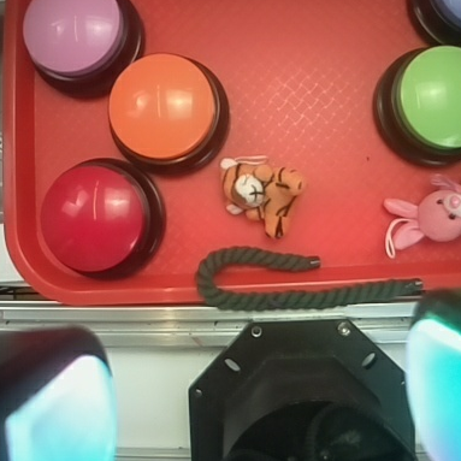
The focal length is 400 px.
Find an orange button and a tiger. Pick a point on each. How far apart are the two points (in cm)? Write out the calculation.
Orange button: at (161, 106), depth ≈ 25.9 cm
Tiger: at (262, 191), depth ≈ 26.5 cm
Offset across the image ≈ 8.7 cm
Depth offset = 26.5 − 25.9 = 0.6 cm
Distance = √(offset across the image² + depth offset²) = √(8.7² + 0.6²) = 8.7 cm
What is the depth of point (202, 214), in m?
0.29
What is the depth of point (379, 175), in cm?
29.2
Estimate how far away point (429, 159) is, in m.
0.28
